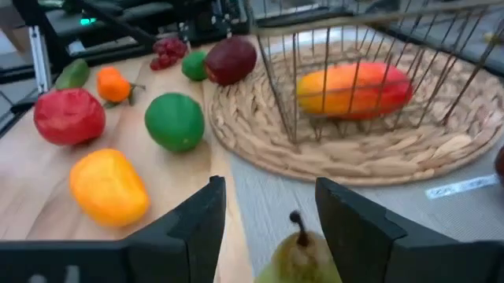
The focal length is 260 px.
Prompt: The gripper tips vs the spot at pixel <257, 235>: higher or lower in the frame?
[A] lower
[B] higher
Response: B

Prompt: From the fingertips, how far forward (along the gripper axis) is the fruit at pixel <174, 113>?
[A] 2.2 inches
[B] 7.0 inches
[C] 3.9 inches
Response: B

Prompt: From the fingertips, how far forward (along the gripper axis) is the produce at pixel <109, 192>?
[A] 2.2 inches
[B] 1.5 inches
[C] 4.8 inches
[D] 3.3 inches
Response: D

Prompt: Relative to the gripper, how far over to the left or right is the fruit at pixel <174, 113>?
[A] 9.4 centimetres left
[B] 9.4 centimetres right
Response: A

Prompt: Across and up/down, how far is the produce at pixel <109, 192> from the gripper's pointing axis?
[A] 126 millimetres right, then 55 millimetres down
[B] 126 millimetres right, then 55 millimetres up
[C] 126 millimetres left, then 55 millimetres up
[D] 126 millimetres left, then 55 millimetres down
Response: D

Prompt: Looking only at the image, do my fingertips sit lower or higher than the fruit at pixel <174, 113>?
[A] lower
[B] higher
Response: A

